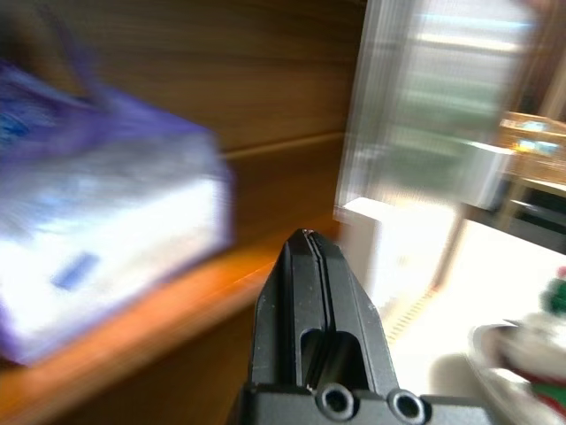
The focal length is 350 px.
I'm trying to tell which is farther from the camera, pixel (462, 404) or pixel (138, 409).
(1) pixel (462, 404)
(2) pixel (138, 409)
(2)
Roughly how far is pixel (190, 95) from pixel (462, 404) in the actual scene?
(1) 23.0 centimeters
(2) 11.3 centimeters
(2)
Please tell me the depth of pixel (189, 77) as seen from the camera.
(1) 5.4 centimeters
(2) 11.6 centimeters
(3) 2.5 centimeters
(4) 1.2 centimeters
(2)
Next, the distance between pixel (189, 77) and pixel (138, 409).
(1) 12.0 centimeters
(2) 3.1 centimeters
(3) 4.9 centimeters
(4) 7.6 centimeters
(1)
So how far away from us is pixel (228, 30) in this picture?
(1) 34.2 centimeters
(2) 12.2 centimeters
(3) 7.3 centimeters
(4) 20.5 centimeters
(2)
What's the depth to pixel (151, 74)?
(1) 6.7 centimeters
(2) 4.2 centimeters
(3) 10.7 centimeters
(3)
Give me the range from the camera to pixel (190, 95).
(1) 11.8 centimeters
(2) 8.1 centimeters
(1)
